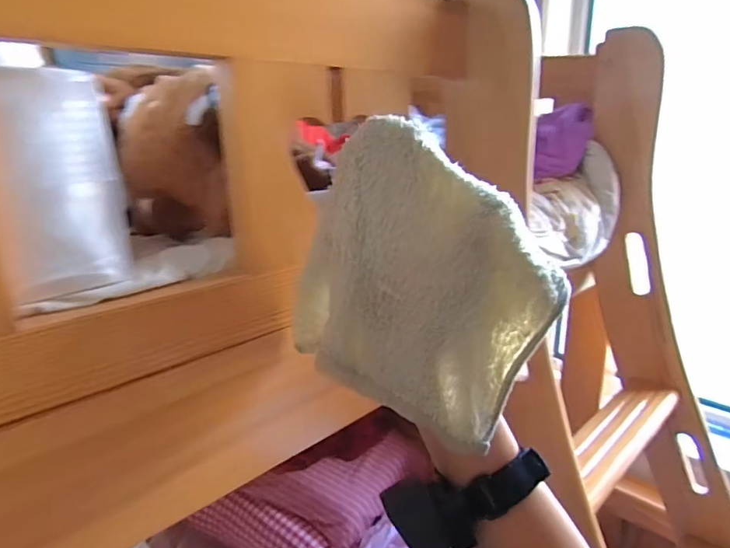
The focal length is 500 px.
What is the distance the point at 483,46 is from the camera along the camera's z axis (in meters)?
0.479

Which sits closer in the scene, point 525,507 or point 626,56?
point 525,507

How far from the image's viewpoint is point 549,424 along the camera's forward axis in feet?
1.699

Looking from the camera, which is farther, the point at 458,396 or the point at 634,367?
the point at 634,367

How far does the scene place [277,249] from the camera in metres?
0.384

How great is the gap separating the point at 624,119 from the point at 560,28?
45.4cm

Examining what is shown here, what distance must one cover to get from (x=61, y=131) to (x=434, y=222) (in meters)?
0.217

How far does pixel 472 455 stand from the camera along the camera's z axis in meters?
0.312

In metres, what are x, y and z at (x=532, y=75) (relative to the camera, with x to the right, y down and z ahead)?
(0.153, -0.179, 0.459)

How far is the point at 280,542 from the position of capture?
1182mm

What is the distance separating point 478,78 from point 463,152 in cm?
7.0

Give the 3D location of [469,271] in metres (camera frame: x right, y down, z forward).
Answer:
(0.061, -0.001, 0.292)

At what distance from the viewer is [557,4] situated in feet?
3.566

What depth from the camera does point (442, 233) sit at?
0.997 feet

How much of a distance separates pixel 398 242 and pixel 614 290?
610 mm

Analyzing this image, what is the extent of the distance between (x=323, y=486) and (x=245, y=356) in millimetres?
974

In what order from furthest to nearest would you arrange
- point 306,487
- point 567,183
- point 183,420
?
point 306,487
point 567,183
point 183,420

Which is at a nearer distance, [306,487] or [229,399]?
[229,399]

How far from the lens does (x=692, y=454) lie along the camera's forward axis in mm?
758

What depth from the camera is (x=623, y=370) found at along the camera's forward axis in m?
0.802

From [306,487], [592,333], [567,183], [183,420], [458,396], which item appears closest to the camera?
[458,396]

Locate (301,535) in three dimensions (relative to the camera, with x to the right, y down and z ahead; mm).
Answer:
(-150, 619, 1166)

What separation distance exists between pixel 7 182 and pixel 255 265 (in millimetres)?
155
